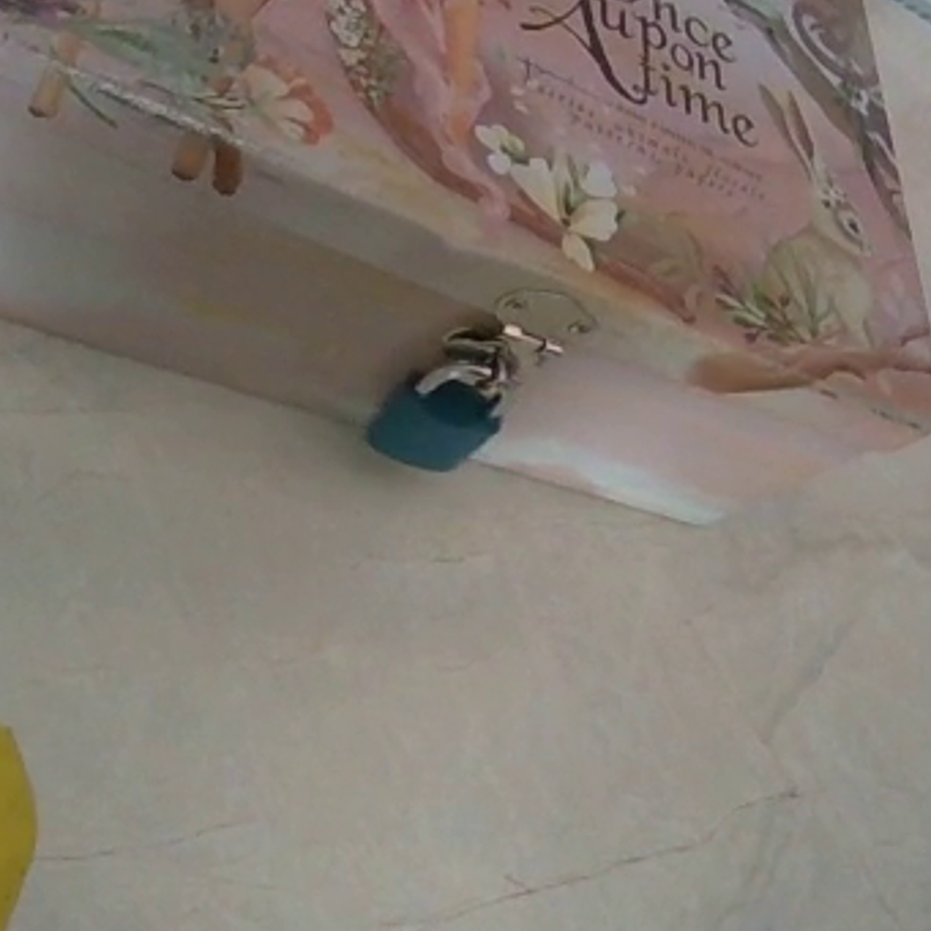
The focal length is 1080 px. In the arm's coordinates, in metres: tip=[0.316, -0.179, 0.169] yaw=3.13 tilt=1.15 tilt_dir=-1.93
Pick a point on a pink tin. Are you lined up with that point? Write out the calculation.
Pink tin: pixel (342, 47)
Going straight down, the gripper lands at: (64, 926)
Gap right in the image ~ -0.008 m (as if seen from straight overhead; perspective puts the point's pixel right of the landing spot)
Gap up in the image ~ 0.143 m
Image right, in the arm's axes = (cos(yaw), sin(yaw)) = (cos(3.13), sin(3.13)) = (-1.000, 0.012)
Image up, in the arm's axes = (-sin(yaw), cos(yaw)) = (-0.012, -1.000)
Move = gap right * image right + gap up * image up = -0.008 * (-1.000, 0.012) + 0.143 * (-0.012, -1.000) = (0.006, -0.143) m
New position = tip + move = (0.316, -0.179) + (0.006, -0.143) = (0.322, -0.322) m
Distance to move = sqrt(0.006**2 + (-0.143)**2) = 0.143 m
Lined up (within 0.02 m)? 0.143 >= 0.02, so no
